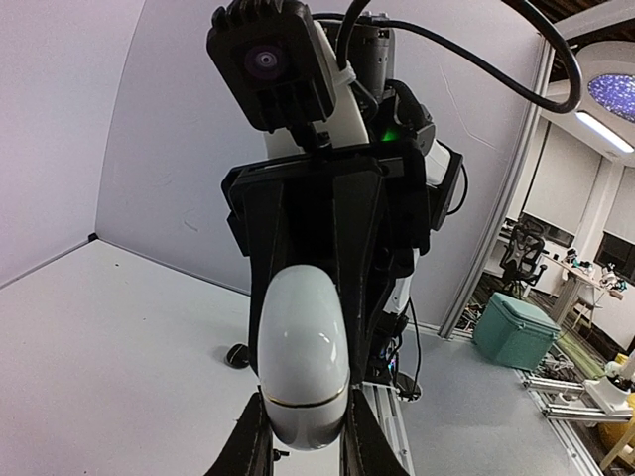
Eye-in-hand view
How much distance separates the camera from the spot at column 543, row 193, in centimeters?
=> 441 centimeters
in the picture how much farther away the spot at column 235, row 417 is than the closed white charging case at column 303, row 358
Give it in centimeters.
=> 38 centimeters
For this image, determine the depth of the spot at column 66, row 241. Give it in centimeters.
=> 73 centimeters
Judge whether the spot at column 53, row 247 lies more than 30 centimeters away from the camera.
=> yes
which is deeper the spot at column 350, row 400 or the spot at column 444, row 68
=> the spot at column 444, row 68
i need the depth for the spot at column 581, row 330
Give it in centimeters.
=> 356 centimeters
